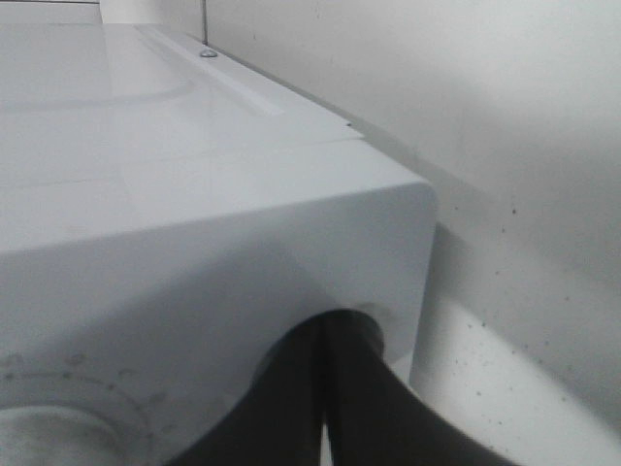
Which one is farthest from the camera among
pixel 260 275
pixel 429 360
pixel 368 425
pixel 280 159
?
pixel 429 360

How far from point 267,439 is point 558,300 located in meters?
0.073

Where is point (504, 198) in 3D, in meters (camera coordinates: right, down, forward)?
(0.044, -0.004, 0.111)

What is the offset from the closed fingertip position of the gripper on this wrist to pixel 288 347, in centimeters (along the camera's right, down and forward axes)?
(-0.5, -0.6, -2.6)

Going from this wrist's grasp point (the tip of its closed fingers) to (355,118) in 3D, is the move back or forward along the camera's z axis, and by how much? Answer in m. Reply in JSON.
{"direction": "forward", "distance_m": 0.044}

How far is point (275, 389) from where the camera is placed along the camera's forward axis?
79 mm

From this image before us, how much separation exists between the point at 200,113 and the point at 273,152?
0.035m

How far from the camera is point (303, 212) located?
0.307 feet

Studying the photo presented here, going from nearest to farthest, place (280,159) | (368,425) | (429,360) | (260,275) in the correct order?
(368,425)
(260,275)
(280,159)
(429,360)

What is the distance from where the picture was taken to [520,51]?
0.102 metres

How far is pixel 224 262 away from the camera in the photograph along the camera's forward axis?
0.086 metres

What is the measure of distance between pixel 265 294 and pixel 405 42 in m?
0.085

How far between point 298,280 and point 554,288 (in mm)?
56

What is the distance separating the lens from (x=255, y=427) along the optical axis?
0.219ft

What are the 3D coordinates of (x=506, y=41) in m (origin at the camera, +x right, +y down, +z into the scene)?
(0.042, -0.037, 0.105)

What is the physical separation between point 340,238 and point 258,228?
0.056 feet

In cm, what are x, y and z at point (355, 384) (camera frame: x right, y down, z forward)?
(0.7, 2.9, 8.2)

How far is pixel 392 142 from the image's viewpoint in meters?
0.147

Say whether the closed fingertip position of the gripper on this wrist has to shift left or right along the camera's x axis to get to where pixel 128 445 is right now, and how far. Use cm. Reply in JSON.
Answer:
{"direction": "left", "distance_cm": 3.4}

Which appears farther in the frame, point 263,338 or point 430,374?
point 430,374

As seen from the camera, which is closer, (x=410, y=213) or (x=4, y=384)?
(x=4, y=384)

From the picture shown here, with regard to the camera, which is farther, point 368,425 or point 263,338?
point 263,338

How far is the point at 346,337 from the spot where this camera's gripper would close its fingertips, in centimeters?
2.3

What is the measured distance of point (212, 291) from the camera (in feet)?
0.286

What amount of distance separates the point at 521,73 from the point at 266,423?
8.4 cm

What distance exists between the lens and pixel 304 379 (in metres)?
0.083

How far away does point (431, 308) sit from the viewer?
143mm
